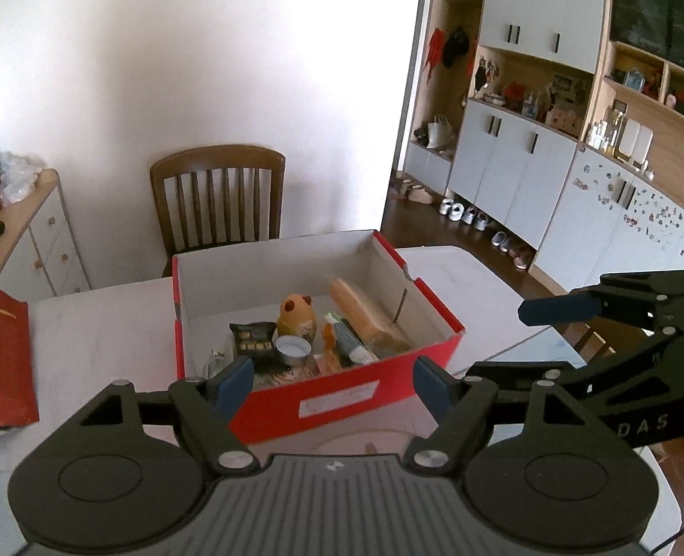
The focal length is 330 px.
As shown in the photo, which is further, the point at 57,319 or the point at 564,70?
the point at 564,70

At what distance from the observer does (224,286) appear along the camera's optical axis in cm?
41.5

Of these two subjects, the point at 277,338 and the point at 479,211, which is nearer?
the point at 277,338

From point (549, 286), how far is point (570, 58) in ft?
4.921

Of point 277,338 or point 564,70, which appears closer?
point 277,338

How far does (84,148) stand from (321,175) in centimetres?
87.1

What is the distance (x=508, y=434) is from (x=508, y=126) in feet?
7.276

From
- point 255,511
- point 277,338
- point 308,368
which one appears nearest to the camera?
point 255,511

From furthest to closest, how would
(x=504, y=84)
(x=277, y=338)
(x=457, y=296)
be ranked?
(x=504, y=84), (x=457, y=296), (x=277, y=338)

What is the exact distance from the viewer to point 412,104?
2.685 metres

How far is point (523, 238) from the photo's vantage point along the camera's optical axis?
2047 millimetres

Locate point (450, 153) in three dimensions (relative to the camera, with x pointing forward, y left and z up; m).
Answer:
(2.577, -0.922, 1.057)

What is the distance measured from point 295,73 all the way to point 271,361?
0.968 meters

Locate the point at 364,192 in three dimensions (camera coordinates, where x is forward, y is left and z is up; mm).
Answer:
(1358, -93, 356)

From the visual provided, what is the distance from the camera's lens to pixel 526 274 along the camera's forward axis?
6.810ft

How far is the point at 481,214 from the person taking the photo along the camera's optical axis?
8.007 ft

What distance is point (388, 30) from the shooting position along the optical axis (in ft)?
3.098

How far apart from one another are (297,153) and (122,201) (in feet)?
2.100

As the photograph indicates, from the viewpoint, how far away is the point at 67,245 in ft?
2.665

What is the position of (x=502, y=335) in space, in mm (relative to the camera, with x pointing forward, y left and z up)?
(479, -254, -91)

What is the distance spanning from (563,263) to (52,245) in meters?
2.500

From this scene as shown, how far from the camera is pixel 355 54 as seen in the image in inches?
38.02

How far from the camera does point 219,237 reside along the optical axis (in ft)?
3.769
